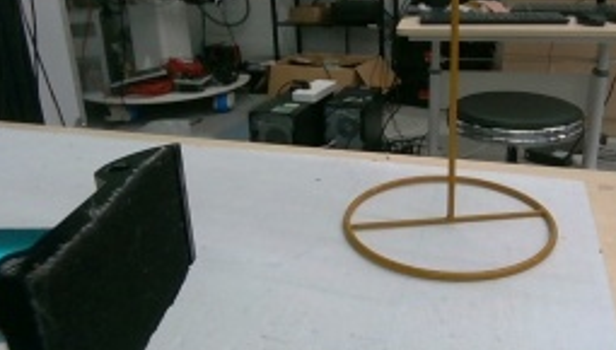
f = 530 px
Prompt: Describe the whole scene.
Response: A gold-coloured metal piece with a ring base and an upright rod sits on a pale tabletop, with a black gripper part at the left. Behind the table are a round black stool, a desk with a keyboard, a cardboard box and some dark equipment on the floor.

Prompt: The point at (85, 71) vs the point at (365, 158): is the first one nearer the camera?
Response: No.

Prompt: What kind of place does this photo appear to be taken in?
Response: It looks like a cluttered workshop or lab, with a table in the foreground.

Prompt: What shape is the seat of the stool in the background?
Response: The seat of the stool is round.

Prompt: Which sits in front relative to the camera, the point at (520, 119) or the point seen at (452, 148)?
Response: The point seen at (452, 148).

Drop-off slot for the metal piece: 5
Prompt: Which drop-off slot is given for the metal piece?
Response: Slot 5

